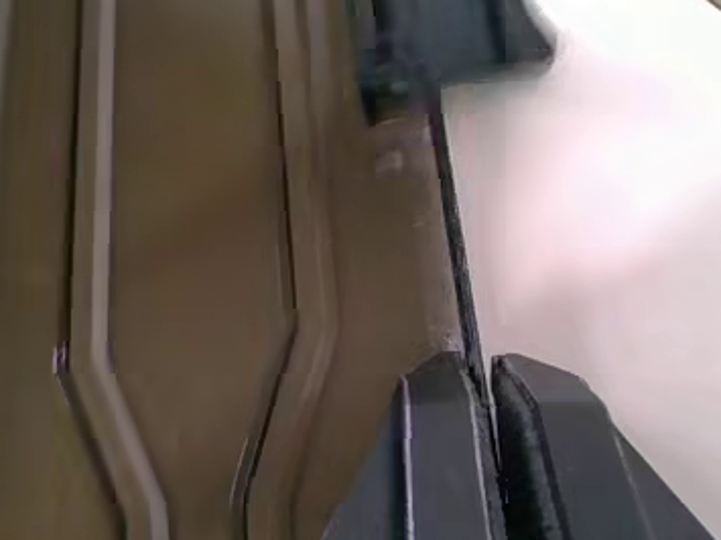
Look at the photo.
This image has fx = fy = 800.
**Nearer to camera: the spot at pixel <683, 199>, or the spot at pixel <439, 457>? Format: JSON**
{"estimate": "spot at pixel <439, 457>"}

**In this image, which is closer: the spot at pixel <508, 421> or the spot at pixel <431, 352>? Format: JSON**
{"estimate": "spot at pixel <508, 421>"}

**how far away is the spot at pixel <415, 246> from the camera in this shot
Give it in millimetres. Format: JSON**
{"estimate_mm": 108}

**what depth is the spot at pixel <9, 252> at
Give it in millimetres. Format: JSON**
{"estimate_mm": 113}

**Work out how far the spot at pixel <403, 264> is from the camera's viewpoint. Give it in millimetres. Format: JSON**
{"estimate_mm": 107}

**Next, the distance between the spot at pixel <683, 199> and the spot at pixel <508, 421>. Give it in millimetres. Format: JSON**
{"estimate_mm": 60}

